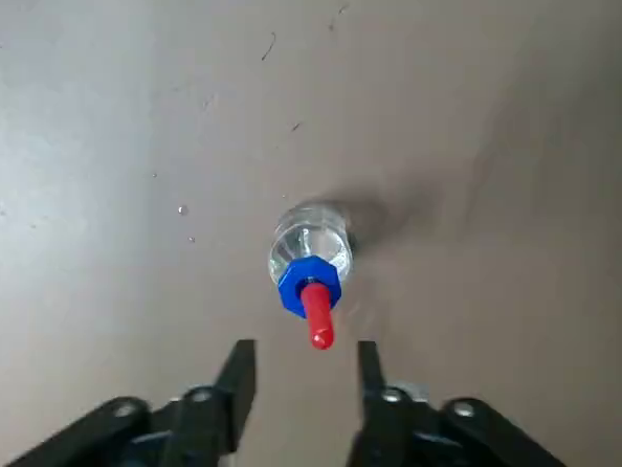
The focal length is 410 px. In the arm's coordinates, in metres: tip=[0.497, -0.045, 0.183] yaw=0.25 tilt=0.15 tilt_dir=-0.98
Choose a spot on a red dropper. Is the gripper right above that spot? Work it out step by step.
Red dropper: at (315, 294)
Spot straight below the gripper: (308, 285)
Error right in the image ≈ 0.003 m
Error up in the image ≈ -0.003 m
Image right, in the arm's axes = (cos(yaw), sin(yaw)) = (cos(0.25), sin(0.25)) = (0.969, 0.247)
Image up, in the arm's axes = (-sin(yaw), cos(yaw)) = (-0.247, 0.969)
Move = error right × image right + error up × image up = 0.003 × (0.969, 0.247) + (-0.003) × (-0.247, 0.969) = (0.004, -0.002) m
New position = tip + move = (0.497, -0.045) + (0.004, -0.002) = (0.501, -0.047) m
Length of the move = √(0.004² + (-0.002)²) = 0.004 m
Lined up (within 0.02 m)? 0.004 < 0.02, so yes
